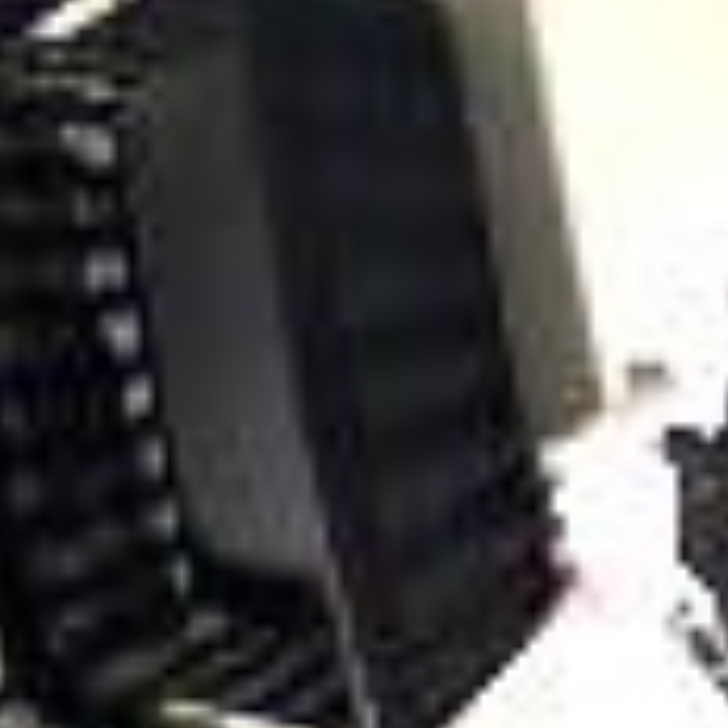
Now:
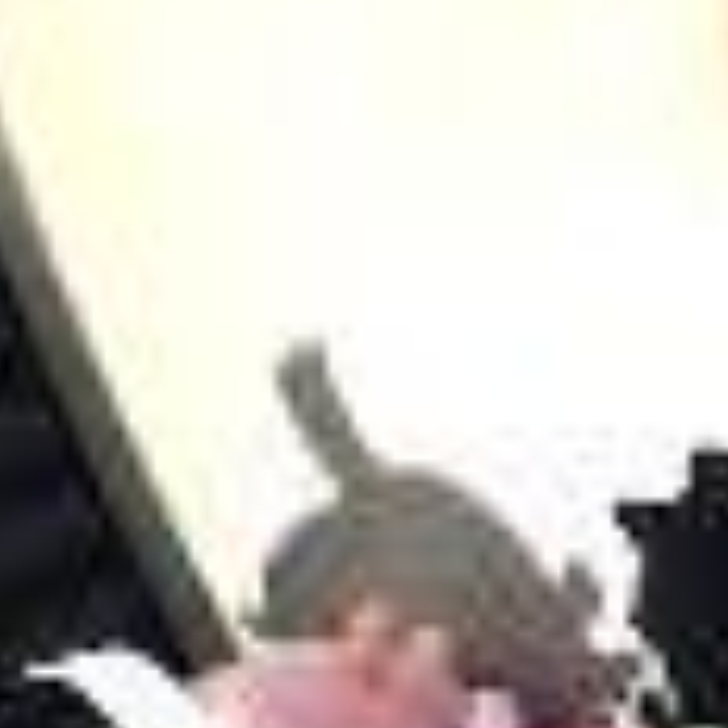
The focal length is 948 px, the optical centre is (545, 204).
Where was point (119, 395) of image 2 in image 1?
[567, 172]
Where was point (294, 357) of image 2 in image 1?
out of view
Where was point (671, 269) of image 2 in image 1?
out of view
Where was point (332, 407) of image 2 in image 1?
out of view
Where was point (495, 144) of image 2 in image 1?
out of view
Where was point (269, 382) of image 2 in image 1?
out of view
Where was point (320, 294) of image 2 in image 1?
out of view
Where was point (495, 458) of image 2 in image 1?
out of view
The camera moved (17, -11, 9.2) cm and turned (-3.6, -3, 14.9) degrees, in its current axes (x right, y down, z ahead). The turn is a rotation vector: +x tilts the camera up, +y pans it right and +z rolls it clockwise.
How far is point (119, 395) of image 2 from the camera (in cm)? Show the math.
Match in image 1: (567, 172)
Lens distortion: too large to triangulate
Estimated depth ≈ 30.9 cm
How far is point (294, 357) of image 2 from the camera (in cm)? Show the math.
Match in image 1: out of view, so can't triangulate
Estimated depth ≈ 24.9 cm
